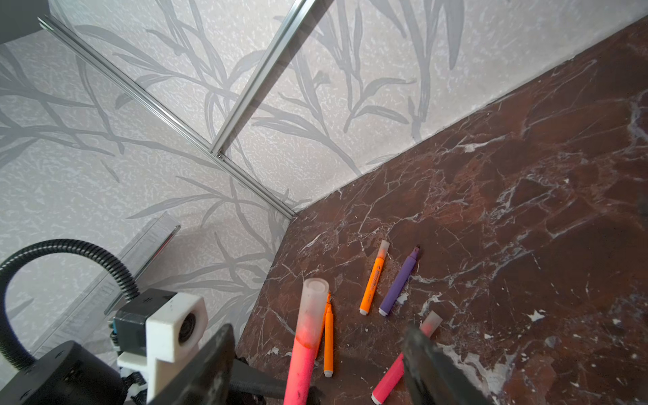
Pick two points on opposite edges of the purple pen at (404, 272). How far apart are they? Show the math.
Real size ≈ 12.1 cm
Endpoints: (381, 314), (419, 246)
Size in the image = √((419 − 381)² + (314 − 246)²) = 78 px
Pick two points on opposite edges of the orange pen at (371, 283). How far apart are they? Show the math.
Real size ≈ 13.4 cm
Endpoints: (362, 314), (386, 241)
Size in the image = √((386 − 362)² + (314 − 241)²) = 77 px
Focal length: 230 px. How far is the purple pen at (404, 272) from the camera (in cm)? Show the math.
Distance from the camera = focal length × real size / size in the image = 230 × 12.1 / 78 = 35.7 cm
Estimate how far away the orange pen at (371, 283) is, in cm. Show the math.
Distance from the camera = focal length × real size / size in the image = 230 × 13.4 / 77 = 40.0 cm
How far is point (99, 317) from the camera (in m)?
0.51
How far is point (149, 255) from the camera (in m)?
0.58
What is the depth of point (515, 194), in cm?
31.8
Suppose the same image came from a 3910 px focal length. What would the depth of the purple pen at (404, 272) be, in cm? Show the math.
Distance from the camera = focal length × real size / size in the image = 3910 × 12.1 / 78 = 606.6 cm
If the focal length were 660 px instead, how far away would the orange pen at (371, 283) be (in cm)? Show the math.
Distance from the camera = focal length × real size / size in the image = 660 × 13.4 / 77 = 114.9 cm
